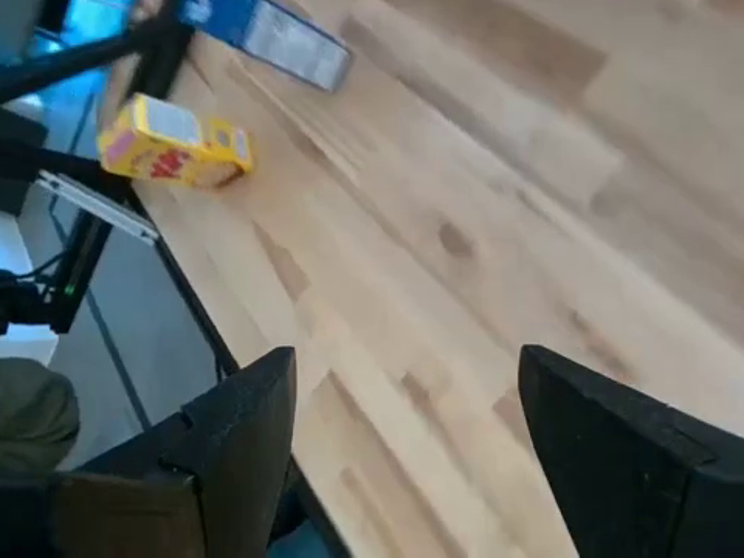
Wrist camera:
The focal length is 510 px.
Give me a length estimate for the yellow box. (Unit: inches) 5.2
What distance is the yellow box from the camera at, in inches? 17.7
